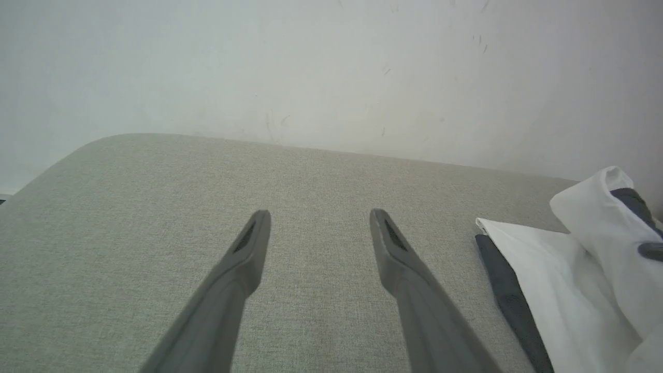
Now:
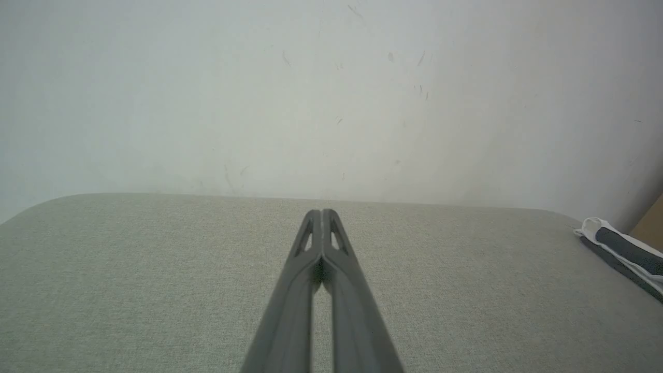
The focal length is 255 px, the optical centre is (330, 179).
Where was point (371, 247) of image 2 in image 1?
[416, 201]
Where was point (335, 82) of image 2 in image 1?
[387, 29]
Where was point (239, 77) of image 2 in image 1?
[287, 19]
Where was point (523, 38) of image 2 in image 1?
out of view
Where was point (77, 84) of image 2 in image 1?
[126, 21]
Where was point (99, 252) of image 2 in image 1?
[164, 185]
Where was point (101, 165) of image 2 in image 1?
[149, 106]
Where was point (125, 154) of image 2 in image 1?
[171, 96]
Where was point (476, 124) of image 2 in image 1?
[531, 86]
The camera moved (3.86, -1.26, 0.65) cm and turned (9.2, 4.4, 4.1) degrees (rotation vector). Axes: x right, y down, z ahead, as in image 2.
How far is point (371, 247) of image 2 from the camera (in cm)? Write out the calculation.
In image 1: (416, 201)
Lens distortion: small
With the camera's turn undone = (416, 201) rotated by (-9.2, -4.4, -4.1) degrees = (399, 237)
Shift in x = 399 - 371 = 28 px
Pixels from centre = 399 - 330 = 69 px
Depth = (focal length * move right - pixels from centre * move ahead) / shift = (255 * 3.86 - 69 * 0.65) / 28 = (984.3 - 44.85) / 28 = 939.45 / 28 = 33.6 cm
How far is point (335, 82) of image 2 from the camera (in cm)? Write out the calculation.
In image 1: (387, 29)
Lens distortion: small
With the camera's turn undone = (387, 29) rotated by (-9.2, -4.4, -4.1) degrees = (355, 79)
Shift in x = 355 - 335 = 20 px
Pixels from centre = 355 - 330 = 25 px
Depth = (focal length * move right - pixels from centre * move ahead) / shift = (255 * 3.86 - 25 * 0.65) / 20 = (984.3 - 16.25) / 20 = 968.05 / 20 = 48.4 cm
